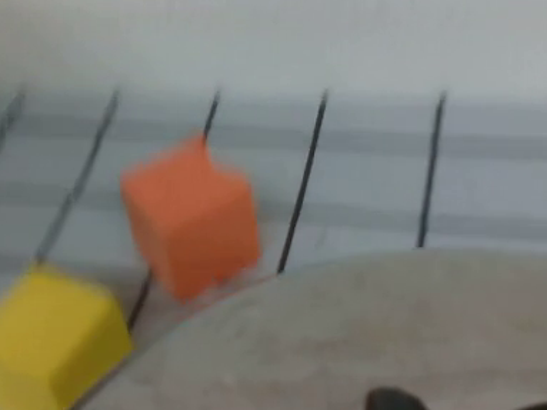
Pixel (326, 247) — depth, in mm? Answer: approx. 330 mm
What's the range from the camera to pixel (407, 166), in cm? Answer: approx. 36 cm
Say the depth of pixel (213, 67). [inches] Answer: approx. 15 in
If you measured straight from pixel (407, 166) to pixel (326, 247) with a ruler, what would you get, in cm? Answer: approx. 5 cm
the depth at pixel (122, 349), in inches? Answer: approx. 11 in
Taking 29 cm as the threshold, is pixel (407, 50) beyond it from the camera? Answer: yes
